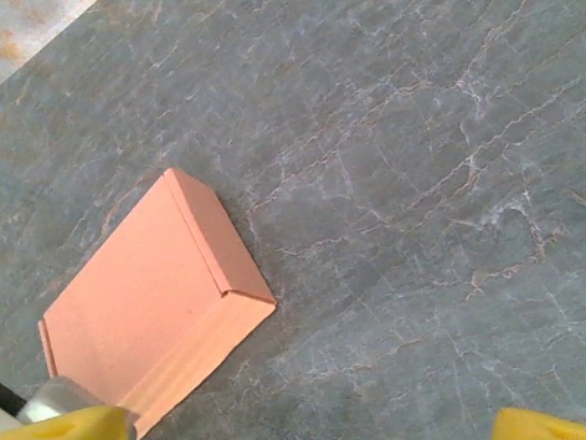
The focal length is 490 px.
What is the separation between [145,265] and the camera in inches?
11.38

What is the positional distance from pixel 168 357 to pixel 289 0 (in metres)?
0.253

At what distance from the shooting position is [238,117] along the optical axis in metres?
0.344

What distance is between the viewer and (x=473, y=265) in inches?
8.60

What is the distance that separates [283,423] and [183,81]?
0.902 ft

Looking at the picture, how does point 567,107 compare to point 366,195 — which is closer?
point 567,107

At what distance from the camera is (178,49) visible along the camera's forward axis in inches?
16.36

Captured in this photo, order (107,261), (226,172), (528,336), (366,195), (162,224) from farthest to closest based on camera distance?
1. (226,172)
2. (107,261)
3. (162,224)
4. (366,195)
5. (528,336)

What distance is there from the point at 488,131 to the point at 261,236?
0.466ft

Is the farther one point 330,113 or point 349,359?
point 330,113

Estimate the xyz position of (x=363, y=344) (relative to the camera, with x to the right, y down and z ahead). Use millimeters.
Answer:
(35, 62, 238)

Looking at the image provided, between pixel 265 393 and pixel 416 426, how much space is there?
8.9 centimetres

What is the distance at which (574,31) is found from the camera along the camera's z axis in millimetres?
223

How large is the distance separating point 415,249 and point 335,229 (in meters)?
0.049

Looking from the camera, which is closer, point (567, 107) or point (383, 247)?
point (567, 107)

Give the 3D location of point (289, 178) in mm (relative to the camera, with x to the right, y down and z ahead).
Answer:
(-2, -25, 300)

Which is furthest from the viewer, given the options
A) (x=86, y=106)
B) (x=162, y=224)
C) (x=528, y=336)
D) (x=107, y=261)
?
(x=86, y=106)

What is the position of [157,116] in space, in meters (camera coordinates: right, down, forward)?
(-0.111, -0.084, 0.405)

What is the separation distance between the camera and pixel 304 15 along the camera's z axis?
33.5cm

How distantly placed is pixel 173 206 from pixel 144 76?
19.5 centimetres

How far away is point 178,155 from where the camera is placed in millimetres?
372

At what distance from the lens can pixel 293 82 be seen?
0.322 meters

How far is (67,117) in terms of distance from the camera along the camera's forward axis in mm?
497
